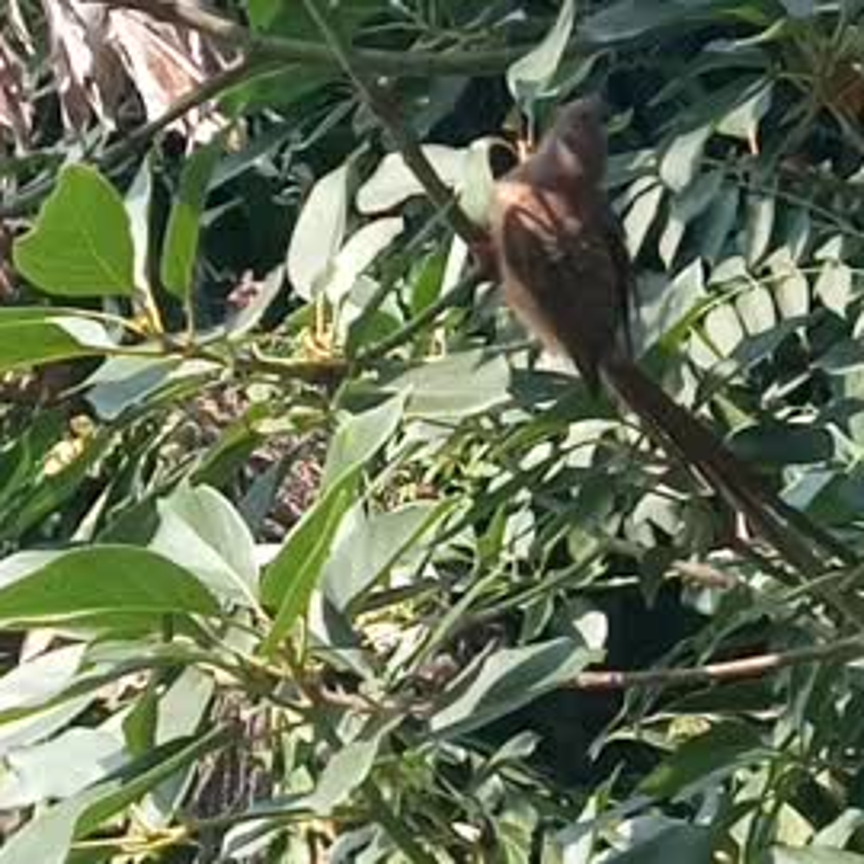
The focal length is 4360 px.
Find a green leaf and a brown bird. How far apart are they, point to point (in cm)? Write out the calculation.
Green leaf: at (78, 590), depth ≈ 229.2 cm
Brown bird: at (596, 308), depth ≈ 245.1 cm
Gap across the image ≈ 31.0 cm
Depth gap = 245.1 - 229.2 = 15.9 cm
Total distance = sqrt(gap across the image^2 + depth gap^2) = sqrt(31.0^2 + 15.9^2) = 34.8 cm
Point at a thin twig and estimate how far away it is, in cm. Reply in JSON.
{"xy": [718, 670], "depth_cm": 287.9}
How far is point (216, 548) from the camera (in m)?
2.409
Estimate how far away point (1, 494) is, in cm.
274.6
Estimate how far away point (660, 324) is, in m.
2.830
